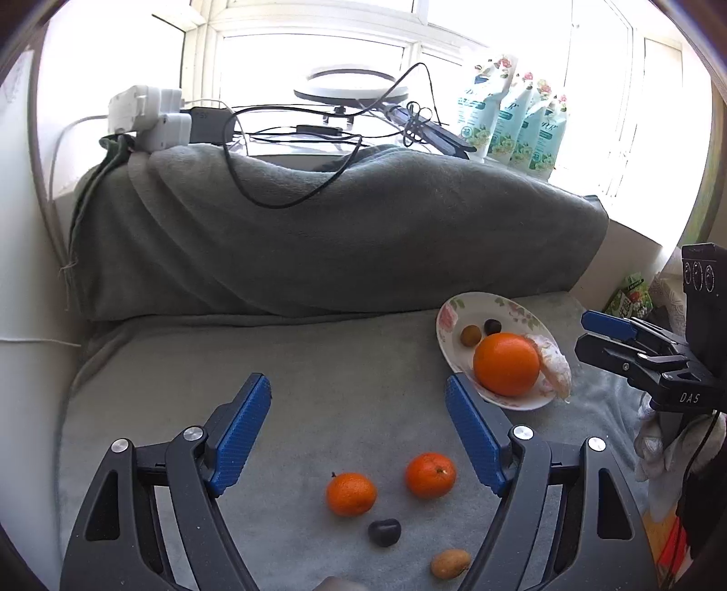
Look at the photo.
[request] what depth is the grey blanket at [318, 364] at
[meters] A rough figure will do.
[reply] approximately 0.28 meters
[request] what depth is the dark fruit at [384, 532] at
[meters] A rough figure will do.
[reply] approximately 0.15 meters
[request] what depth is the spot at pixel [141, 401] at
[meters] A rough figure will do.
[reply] approximately 0.20 meters
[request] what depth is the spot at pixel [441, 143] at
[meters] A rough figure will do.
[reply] approximately 0.29 meters
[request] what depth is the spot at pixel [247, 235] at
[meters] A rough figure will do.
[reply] approximately 0.23 meters
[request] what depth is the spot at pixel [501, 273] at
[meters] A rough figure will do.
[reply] approximately 0.37 meters
